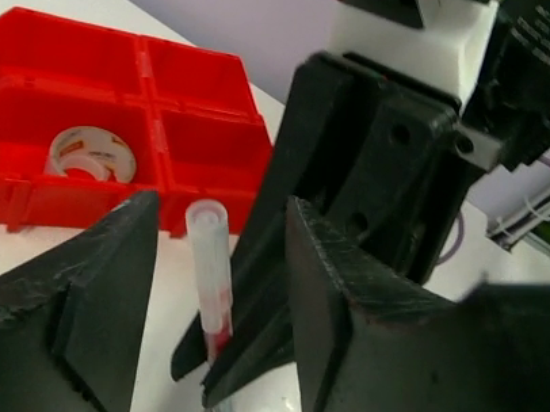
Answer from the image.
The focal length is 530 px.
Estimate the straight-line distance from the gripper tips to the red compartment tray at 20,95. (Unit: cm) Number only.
40.7
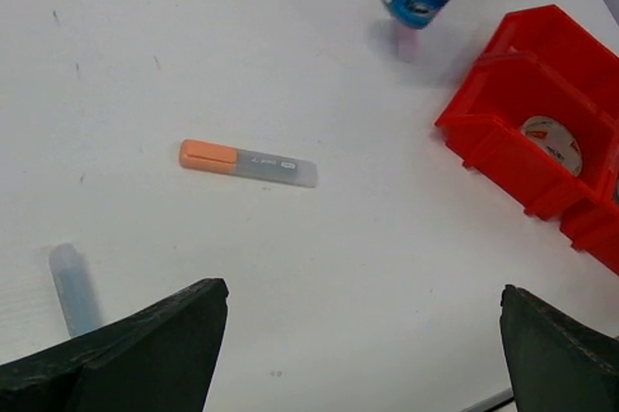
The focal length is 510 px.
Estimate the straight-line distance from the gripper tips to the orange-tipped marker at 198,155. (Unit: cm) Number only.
31.3
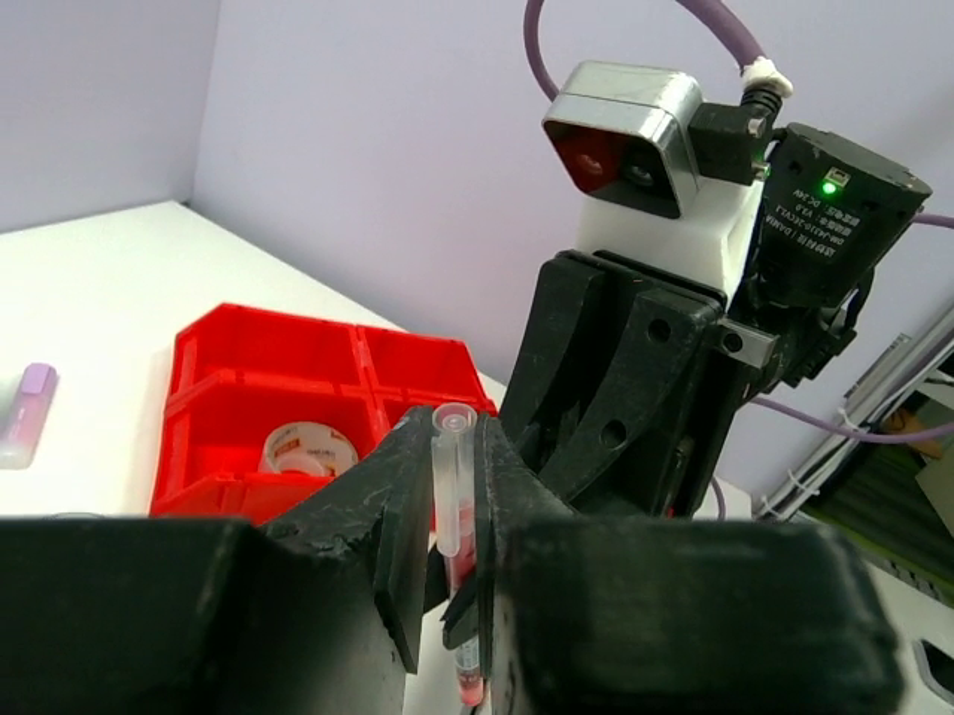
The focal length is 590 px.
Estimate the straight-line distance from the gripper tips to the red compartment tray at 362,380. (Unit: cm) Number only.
44.6
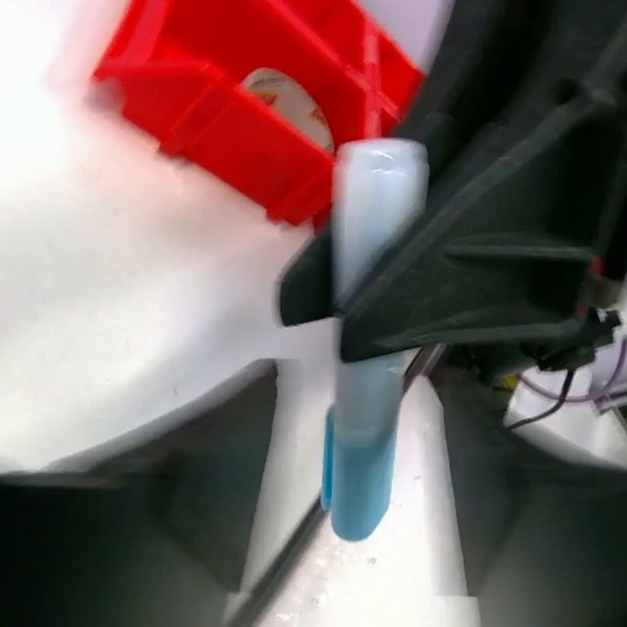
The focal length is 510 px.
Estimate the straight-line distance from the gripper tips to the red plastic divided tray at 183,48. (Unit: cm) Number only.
34.7
